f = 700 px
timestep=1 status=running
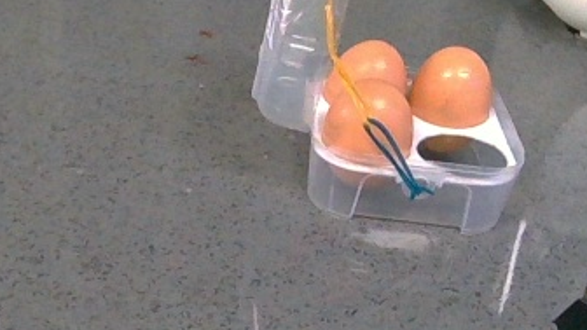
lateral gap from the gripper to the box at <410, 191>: right by 8 cm
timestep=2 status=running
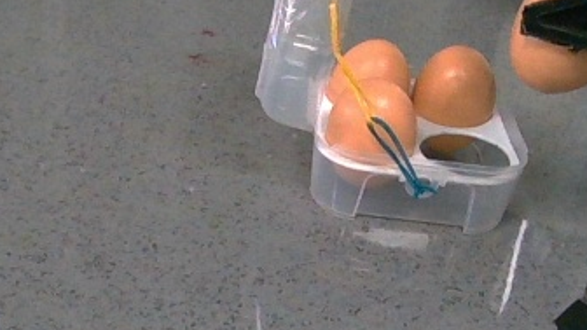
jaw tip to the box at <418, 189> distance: 22 cm
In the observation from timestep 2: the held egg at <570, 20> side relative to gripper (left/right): right
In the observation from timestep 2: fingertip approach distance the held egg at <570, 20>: 15 cm
